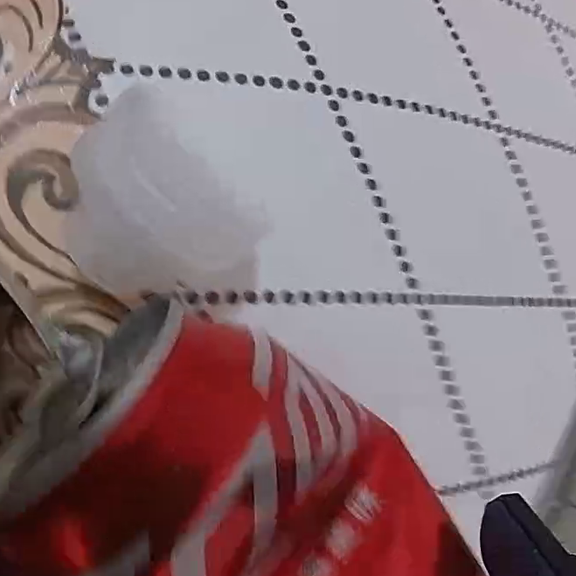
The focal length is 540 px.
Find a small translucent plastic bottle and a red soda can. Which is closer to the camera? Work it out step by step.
Small translucent plastic bottle: pixel (156, 195), depth ~ 12.7 cm
Red soda can: pixel (260, 554), depth ~ 8.5 cm
Compare the depths: 8.5 < 12.7
Answer: red soda can
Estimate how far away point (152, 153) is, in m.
0.127
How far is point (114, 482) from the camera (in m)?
0.076
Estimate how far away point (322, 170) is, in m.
0.141
